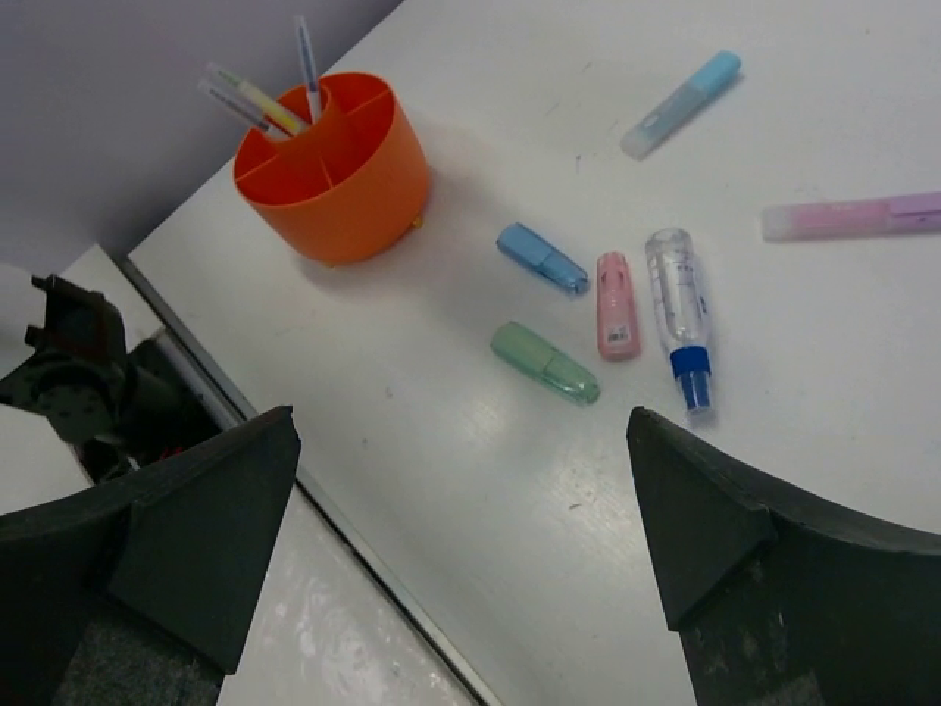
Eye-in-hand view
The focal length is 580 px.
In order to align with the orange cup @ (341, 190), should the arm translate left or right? left
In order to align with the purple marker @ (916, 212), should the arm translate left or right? right
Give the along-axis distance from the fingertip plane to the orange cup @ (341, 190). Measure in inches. 11.0
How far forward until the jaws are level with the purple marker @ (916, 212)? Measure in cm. 21.8
